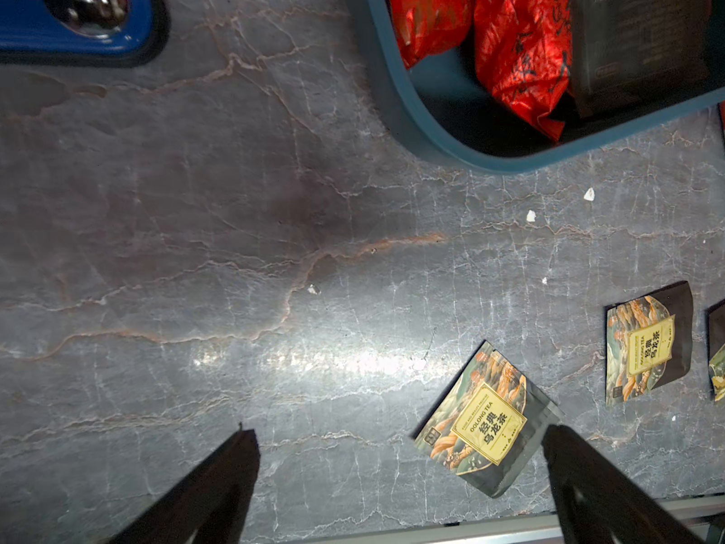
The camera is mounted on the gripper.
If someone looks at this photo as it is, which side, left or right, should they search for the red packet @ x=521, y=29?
right
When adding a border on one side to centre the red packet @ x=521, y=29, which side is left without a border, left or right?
left
